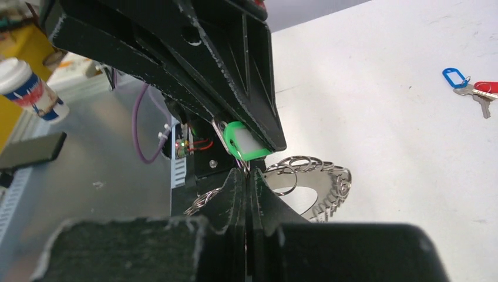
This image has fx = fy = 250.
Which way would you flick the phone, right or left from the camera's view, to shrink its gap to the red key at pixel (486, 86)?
right
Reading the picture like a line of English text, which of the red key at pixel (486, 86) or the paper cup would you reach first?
the paper cup
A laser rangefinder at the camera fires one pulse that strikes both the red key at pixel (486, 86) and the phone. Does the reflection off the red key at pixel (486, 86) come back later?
no
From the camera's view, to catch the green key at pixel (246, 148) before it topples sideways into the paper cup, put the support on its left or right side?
left
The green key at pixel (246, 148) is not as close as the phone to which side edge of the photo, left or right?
left
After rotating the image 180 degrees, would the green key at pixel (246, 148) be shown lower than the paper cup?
no
